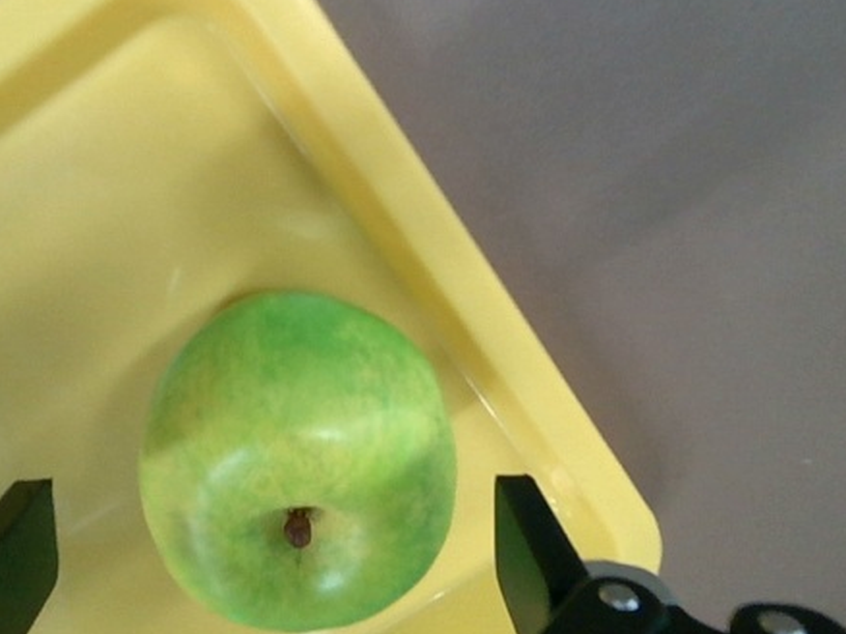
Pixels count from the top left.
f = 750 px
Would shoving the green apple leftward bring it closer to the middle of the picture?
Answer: no
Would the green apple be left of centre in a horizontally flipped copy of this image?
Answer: no
